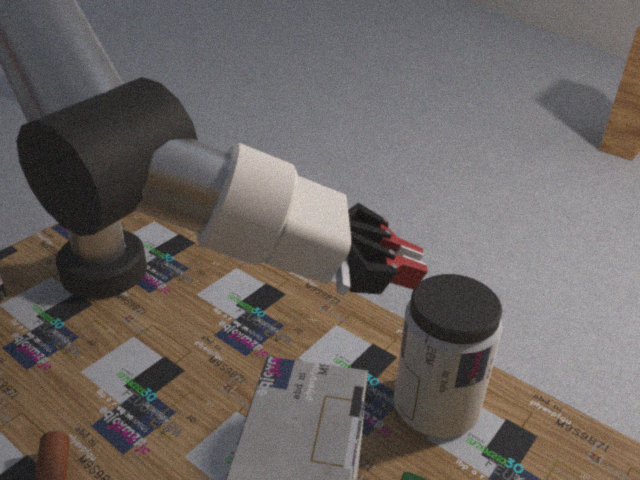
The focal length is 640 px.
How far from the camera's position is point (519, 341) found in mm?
1668

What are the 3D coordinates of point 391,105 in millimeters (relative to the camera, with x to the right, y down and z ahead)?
(317, -597, 2844)

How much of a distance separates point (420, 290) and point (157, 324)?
30.9cm

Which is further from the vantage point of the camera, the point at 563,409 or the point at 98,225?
the point at 563,409

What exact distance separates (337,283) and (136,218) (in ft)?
1.695

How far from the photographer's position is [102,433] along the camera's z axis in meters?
0.587

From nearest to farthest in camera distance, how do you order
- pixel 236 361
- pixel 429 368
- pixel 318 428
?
pixel 318 428 → pixel 429 368 → pixel 236 361

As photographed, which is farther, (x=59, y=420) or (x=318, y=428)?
(x=59, y=420)

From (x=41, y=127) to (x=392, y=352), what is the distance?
43.1 cm

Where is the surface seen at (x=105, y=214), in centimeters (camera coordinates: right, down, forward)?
(-12.6, -1.5, 37.8)

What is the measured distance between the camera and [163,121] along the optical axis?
40.0 cm

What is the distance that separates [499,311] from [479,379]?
0.207ft

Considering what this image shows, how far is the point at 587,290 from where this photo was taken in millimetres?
1841

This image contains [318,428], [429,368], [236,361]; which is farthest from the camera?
[236,361]

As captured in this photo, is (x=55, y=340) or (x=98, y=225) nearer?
(x=98, y=225)

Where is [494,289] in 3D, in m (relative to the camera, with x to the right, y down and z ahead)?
(0.500, 0.142, 1.836)

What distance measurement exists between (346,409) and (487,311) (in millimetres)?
205

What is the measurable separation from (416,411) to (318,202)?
0.240 m

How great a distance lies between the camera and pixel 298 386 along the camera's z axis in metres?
0.387

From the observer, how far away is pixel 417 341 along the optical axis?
0.536 meters

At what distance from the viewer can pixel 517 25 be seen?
12.488ft

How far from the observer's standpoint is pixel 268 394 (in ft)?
1.252

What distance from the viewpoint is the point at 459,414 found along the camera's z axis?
0.567 meters
